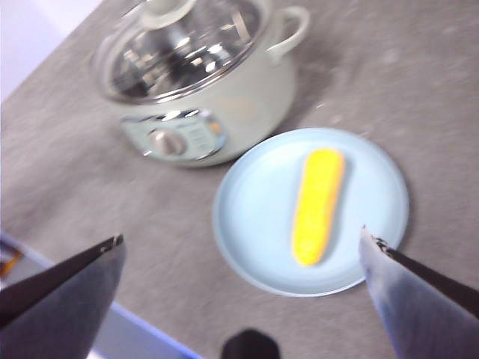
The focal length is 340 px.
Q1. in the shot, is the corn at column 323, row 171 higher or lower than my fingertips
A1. higher

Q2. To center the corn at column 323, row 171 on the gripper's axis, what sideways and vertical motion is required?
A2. right 8.2cm, down 4.8cm

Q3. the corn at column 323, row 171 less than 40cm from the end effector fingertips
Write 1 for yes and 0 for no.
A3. 1

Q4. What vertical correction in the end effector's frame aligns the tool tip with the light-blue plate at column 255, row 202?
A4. down 9.9cm

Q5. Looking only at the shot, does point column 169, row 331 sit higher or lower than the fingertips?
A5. lower

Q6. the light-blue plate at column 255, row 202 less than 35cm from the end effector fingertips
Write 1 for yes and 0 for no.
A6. 1

